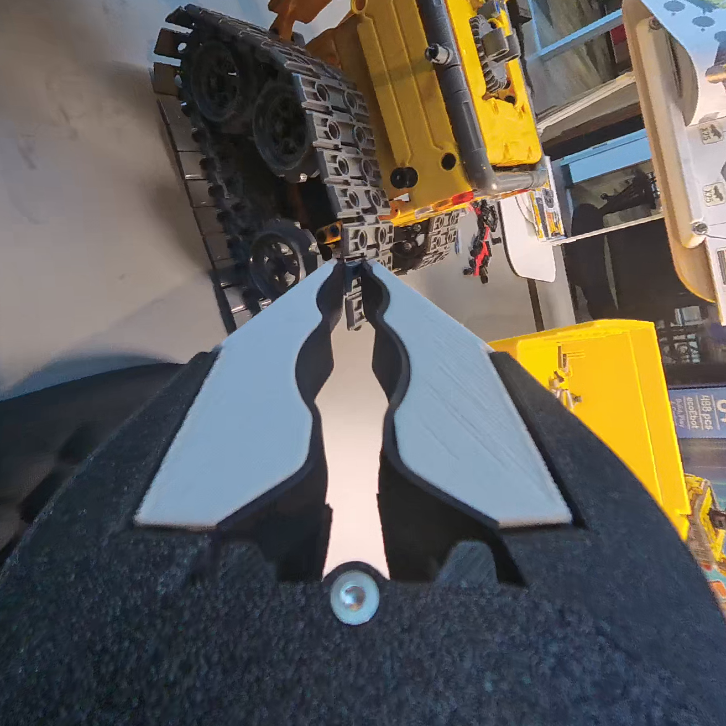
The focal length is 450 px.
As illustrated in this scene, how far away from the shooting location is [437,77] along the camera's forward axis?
14.0cm

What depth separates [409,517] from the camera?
0.079 meters

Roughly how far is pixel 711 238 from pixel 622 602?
0.455m

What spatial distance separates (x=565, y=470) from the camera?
7.4cm

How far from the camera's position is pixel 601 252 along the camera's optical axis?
2.087 metres

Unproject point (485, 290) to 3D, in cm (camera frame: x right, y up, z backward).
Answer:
(11.6, 7.2, -41.6)

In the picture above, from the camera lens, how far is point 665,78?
1.231 ft

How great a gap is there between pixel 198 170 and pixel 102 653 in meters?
0.182

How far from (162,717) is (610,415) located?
1.941ft

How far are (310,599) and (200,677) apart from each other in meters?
0.013

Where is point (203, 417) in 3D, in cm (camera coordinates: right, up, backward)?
(-2.8, -0.9, -8.1)

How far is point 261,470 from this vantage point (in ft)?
0.239

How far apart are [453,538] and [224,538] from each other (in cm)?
3.4

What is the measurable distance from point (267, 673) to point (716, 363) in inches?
98.66

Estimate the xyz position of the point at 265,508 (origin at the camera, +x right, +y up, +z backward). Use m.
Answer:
(-0.014, -0.021, -0.069)

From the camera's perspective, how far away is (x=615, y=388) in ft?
1.776

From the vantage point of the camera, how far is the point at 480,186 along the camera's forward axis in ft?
0.484

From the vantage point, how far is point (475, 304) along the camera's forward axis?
0.397 metres
